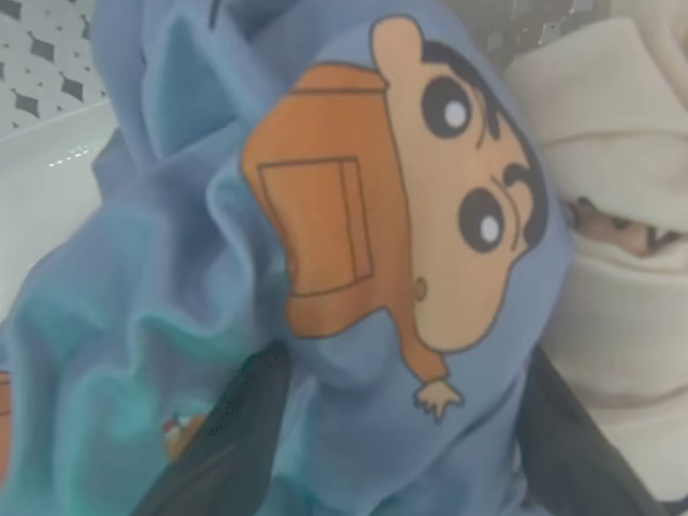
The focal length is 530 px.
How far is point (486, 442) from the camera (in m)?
0.09
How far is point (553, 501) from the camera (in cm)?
8.2
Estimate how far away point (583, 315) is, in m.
0.09
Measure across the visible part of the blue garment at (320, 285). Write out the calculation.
Actual size ≈ 8.4 cm
Opposite edges: (23, 285), (559, 285)
Size in the image = 559 - 23 = 536 px
